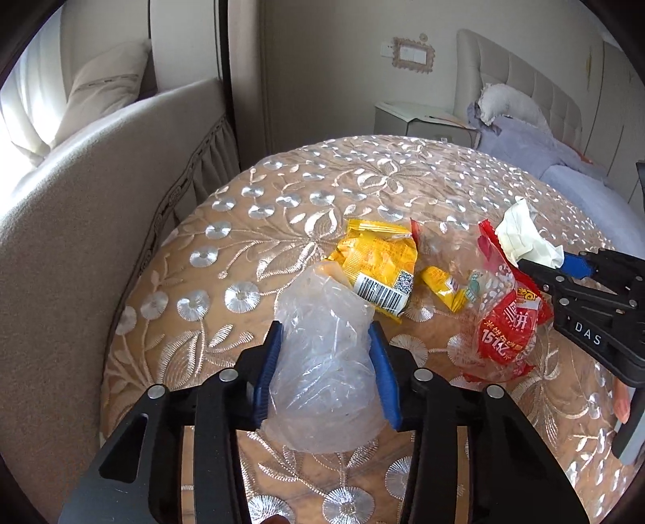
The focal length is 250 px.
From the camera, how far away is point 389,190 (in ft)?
0.827

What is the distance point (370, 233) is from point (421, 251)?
0.054m

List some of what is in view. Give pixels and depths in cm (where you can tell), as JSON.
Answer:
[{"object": "small yellow packet", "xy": [444, 286], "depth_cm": 15.1}, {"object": "red-and-clear snack bag", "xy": [504, 323]}, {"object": "white nightstand", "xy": [419, 121], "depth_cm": 92.3}, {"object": "yellow snack wrapper", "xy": [379, 266], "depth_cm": 14.3}, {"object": "tissue", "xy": [524, 236]}, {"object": "beige sofa", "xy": [81, 193]}]

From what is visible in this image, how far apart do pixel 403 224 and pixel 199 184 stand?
0.364 meters

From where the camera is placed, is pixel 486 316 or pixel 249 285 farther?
pixel 249 285

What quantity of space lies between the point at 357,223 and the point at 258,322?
105 mm

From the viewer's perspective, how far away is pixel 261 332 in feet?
0.466

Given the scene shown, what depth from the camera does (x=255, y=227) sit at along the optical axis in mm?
206

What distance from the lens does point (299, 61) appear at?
0.897 meters

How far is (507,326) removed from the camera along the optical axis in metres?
0.098

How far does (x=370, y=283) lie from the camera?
0.140 meters

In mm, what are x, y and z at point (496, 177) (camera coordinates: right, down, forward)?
(282, -151, 316)

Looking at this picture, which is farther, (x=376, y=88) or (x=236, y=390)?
(x=376, y=88)

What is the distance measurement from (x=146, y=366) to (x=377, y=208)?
0.228 metres

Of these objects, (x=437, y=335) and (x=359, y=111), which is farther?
(x=359, y=111)

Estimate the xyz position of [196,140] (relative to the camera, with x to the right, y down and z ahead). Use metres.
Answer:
(-0.249, -0.252, 0.390)

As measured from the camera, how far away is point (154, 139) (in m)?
0.237

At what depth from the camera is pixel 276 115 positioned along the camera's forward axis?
1091 millimetres
